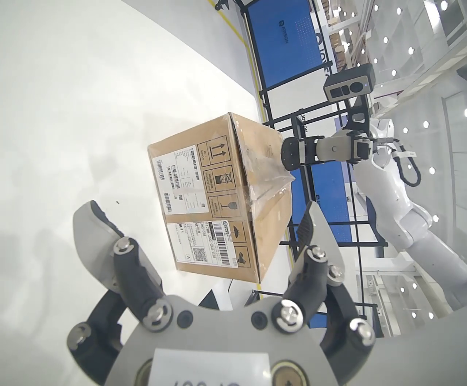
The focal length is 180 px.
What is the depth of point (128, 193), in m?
0.26
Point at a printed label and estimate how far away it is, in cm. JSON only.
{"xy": [179, 177], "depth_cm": 27.5}
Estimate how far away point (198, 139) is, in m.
0.25
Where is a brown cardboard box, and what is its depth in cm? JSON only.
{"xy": [223, 181], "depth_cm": 24.1}
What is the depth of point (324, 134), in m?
2.75
